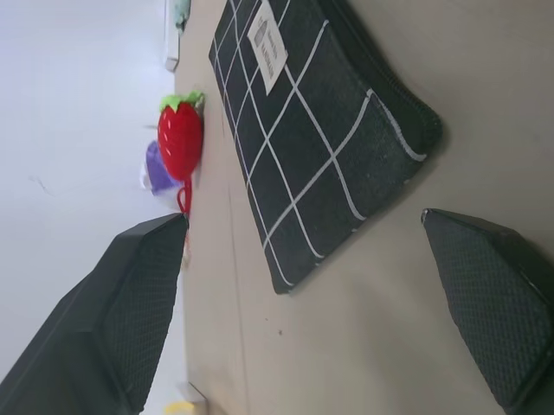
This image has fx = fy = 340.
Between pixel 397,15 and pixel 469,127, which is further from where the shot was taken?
pixel 397,15
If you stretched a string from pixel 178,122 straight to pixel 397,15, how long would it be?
around 328 millimeters
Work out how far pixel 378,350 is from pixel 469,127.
around 85 millimeters
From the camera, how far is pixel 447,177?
around 99 millimeters
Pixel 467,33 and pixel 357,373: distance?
around 127 millimeters
